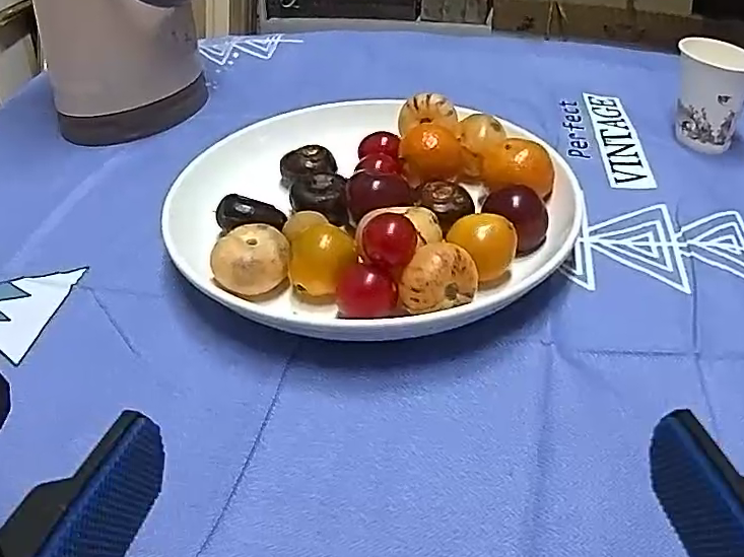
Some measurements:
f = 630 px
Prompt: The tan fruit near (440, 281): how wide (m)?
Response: Close to 0.039 m.

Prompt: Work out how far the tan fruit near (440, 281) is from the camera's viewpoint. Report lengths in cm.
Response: I'd estimate 30.2 cm.

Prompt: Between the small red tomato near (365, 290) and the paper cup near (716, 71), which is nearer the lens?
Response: The small red tomato is closer.

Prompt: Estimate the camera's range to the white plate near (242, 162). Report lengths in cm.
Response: About 44.1 cm from the camera.

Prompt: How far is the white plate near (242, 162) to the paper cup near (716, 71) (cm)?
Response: ~37.7 cm

